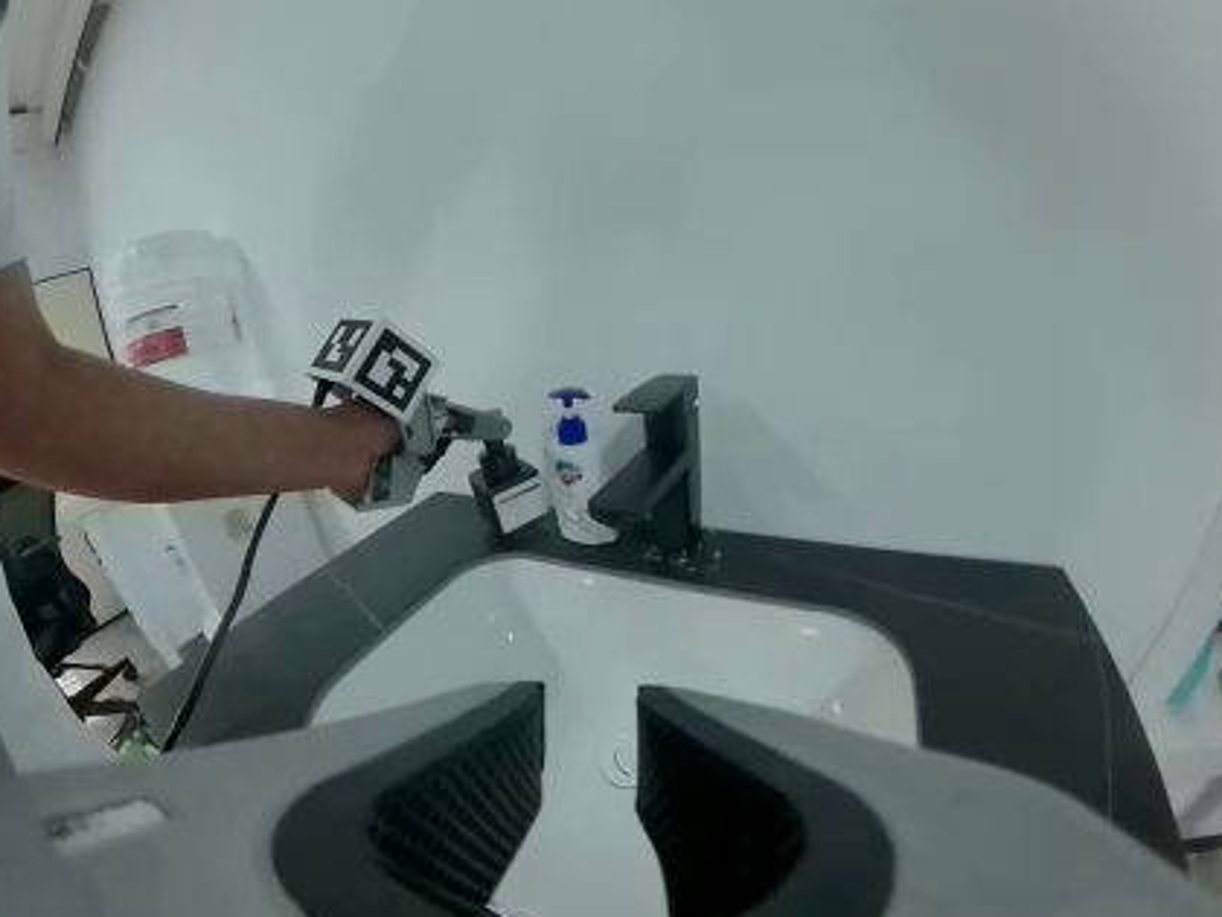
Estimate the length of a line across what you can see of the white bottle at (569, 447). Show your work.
Real size ≈ 16.8 cm
Edge pixels: (559, 392), (589, 547)
Apparent size = √((589 - 559)² + (547 - 392)²) = 158 px
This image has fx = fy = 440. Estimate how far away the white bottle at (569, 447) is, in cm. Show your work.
Depth = focal length · real size / apparent size = 440 · 16.8 / 158 = 46.8 cm
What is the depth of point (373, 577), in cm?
46.3
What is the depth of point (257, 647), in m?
0.36
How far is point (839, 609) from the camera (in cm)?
33.8
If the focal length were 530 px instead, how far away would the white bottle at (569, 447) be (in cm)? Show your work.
Depth = focal length · real size / apparent size = 530 · 16.8 / 158 = 56.4 cm
